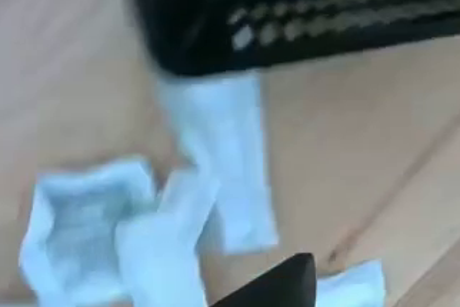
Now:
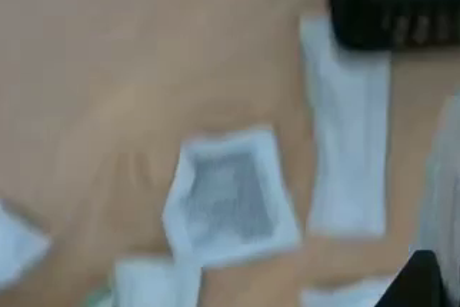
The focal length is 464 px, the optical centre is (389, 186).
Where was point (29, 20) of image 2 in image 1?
out of view
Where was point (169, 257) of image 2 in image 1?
[33, 303]
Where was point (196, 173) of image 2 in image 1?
[55, 212]
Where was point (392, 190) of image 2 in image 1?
[283, 200]
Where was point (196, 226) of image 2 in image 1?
[64, 266]
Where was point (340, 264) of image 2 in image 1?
[239, 282]
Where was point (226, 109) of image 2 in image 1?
[72, 136]
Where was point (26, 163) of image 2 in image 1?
out of view
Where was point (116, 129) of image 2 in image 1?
out of view
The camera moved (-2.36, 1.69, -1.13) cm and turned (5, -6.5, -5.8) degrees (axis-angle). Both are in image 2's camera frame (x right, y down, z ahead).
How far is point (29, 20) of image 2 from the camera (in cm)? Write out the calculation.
Match in image 1: out of view, so can't triangulate
Depth ≈ 15.4 cm
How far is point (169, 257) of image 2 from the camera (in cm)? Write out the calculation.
Match in image 1: (33, 303)
Lens distortion: too large to triangulate
Depth ≈ 19.1 cm
